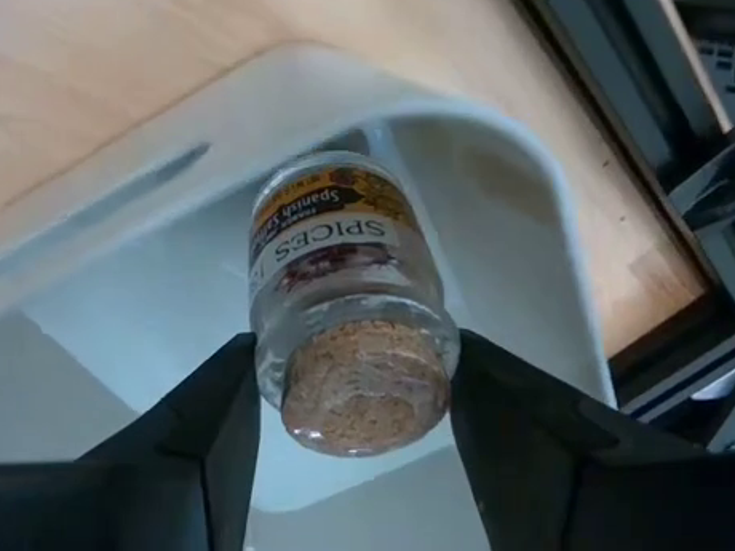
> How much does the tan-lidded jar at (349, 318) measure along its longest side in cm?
around 6.5 centimetres
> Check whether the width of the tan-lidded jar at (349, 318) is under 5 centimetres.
yes
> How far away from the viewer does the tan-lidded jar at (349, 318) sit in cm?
around 8.7 centimetres
